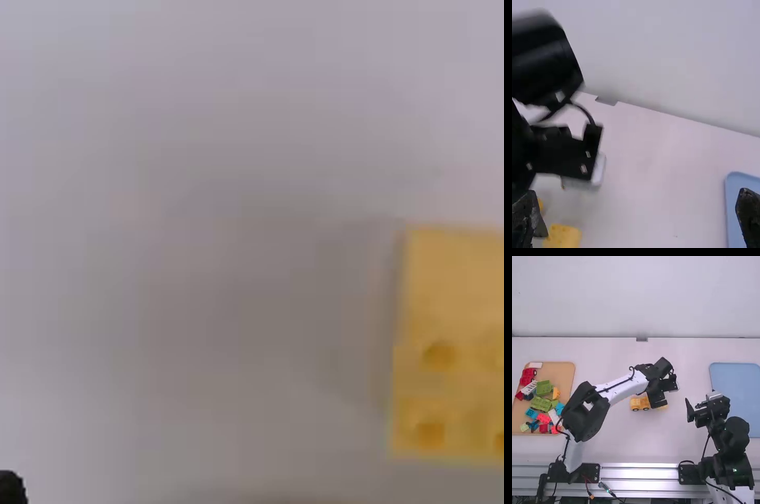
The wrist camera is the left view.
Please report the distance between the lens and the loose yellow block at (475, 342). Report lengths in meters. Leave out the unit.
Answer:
0.129
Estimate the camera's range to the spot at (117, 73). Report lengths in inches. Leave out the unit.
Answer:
6.3
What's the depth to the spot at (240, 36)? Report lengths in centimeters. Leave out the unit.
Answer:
15.4
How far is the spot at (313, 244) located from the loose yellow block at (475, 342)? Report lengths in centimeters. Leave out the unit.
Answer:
4.8
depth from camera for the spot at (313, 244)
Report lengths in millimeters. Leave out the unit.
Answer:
157
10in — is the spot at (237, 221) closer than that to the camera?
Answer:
Yep
